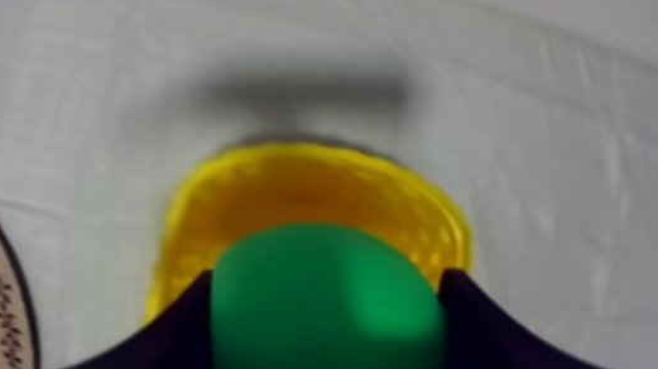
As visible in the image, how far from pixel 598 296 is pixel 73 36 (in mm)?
515

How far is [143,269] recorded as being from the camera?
34.0 centimetres

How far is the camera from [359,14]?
384mm

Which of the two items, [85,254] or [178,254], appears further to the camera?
[85,254]

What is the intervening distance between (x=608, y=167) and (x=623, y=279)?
113mm

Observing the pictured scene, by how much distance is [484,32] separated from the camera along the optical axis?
0.404m

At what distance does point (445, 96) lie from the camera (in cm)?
39.2

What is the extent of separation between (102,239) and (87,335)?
2.98 inches

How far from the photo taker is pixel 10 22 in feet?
1.087

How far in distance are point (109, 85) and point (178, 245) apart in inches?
6.73

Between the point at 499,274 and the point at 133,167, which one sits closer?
the point at 133,167

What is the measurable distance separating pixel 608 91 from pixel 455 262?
0.903 feet

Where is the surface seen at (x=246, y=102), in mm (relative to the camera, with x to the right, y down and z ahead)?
(-62, -61, 362)

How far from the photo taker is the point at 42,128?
0.333m

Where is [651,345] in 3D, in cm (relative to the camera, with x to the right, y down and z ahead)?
(34.0, 17.4, 42.0)

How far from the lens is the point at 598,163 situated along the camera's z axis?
0.416 metres

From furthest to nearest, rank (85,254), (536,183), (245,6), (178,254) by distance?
(536,183) → (245,6) → (85,254) → (178,254)

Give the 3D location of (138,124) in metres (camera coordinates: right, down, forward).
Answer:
(-0.143, -0.044, 0.347)

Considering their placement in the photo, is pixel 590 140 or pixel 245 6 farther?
pixel 590 140

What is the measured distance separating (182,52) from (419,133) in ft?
0.646

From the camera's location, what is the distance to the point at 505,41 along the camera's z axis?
40.7cm

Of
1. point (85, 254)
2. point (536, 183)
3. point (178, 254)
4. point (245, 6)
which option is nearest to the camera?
point (178, 254)

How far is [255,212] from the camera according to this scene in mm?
270
